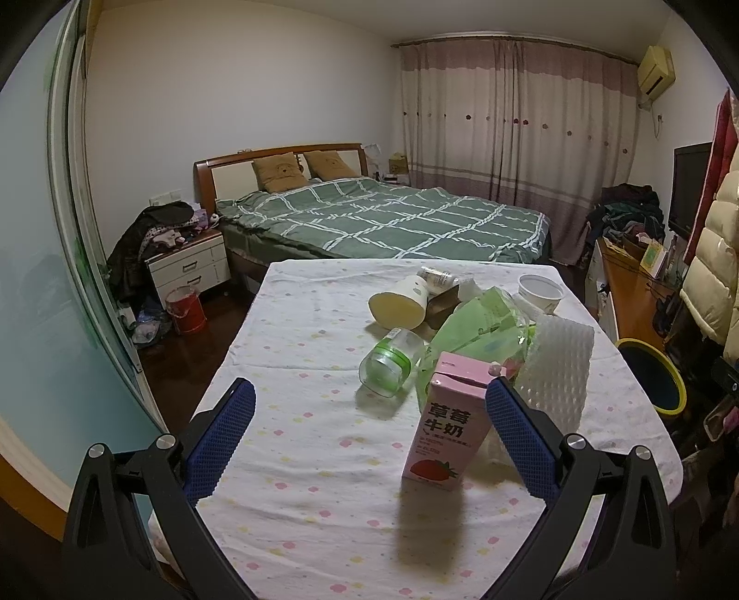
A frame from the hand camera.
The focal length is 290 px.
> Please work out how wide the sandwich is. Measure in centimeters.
Not in the image
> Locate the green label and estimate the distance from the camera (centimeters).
x=390, y=365, 29.3 centimeters
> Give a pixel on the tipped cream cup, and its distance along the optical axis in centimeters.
x=400, y=302, 39.4 centimeters
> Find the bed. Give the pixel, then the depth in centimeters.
x=384, y=221, 158.6 centimeters
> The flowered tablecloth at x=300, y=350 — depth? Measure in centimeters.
38.1 centimeters
